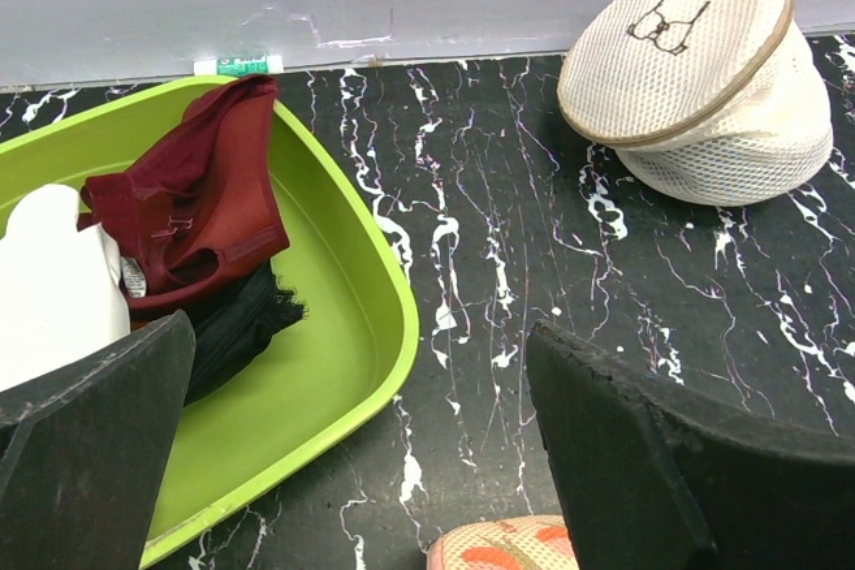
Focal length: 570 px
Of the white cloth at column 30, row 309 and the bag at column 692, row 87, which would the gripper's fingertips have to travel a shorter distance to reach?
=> The white cloth.
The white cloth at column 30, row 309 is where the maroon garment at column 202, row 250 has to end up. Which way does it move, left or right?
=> Left.
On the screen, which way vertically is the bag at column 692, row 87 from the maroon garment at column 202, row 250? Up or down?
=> Up.
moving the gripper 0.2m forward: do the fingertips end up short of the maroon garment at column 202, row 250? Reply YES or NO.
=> NO.
